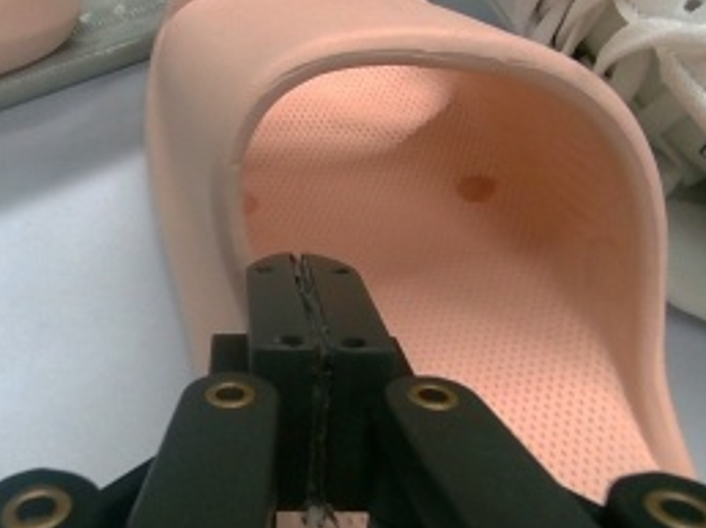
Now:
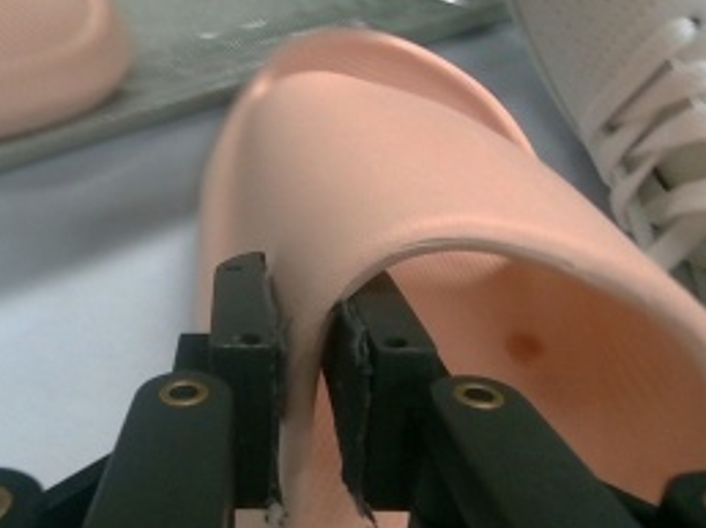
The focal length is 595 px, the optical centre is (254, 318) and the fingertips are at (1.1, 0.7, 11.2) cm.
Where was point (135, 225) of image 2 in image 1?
[91, 157]
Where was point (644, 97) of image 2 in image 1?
out of view
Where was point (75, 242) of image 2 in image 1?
[36, 175]
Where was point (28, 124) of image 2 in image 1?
out of view
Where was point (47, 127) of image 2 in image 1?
[4, 74]
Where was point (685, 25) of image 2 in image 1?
out of view
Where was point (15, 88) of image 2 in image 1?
out of view
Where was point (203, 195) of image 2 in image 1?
[145, 124]
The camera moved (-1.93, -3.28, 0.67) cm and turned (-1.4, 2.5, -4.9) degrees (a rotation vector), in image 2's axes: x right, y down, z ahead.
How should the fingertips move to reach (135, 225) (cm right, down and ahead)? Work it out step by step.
In image 1: (91, 157)
Lens distortion: small
With the camera's turn undone = (91, 157) rotated by (1.4, -2.5, 4.9) degrees = (77, 124)
Parallax in y = 124 - 225 = -101 px
Pixels from centre = 124 - 318 = -194 px
Depth = (focal length * move down - pixels from centre * move ahead) / parallax = (595 * (-3.28) - (-194) * 0.67) / (-101) = (-1951.6 - (-129.98)) / (-101) = -1821.62 / (-101) = 18.0 cm
Right of the camera = (x - centre x) * depth / focal length = (135 - 254) * 18.0 / 595 = -3.6 cm
Down from the camera = (y - centre y) * depth / focal length = (225 - 318) * 18.0 / 595 = -2.8 cm
From the fingertips = (right, down, depth) - fingertips = (-3.6, -2.8, 18.0) - (1.1, 0.7, 11.2) = (-4.7, -3.5, 6.8) cm
Would closing now pinch that exact spot? no
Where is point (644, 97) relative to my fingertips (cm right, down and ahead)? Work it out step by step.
In image 1: out of view, so can't triangulate
Depth: about 16.0 cm
Right of the camera = (x - centre x) * depth / focal length = (644 - 254) * 16.0 / 595 = 10.5 cm
Down from the camera = (y - centre y) * depth / focal length = (97 - 318) * 16.0 / 595 = -5.9 cm
From the fingertips = (right, down, depth) - fingertips = (10.5, -5.9, 16.0) - (1.1, 0.7, 11.2) = (9.4, -6.6, 4.8) cm
Would closing now pinch that exact spot? no
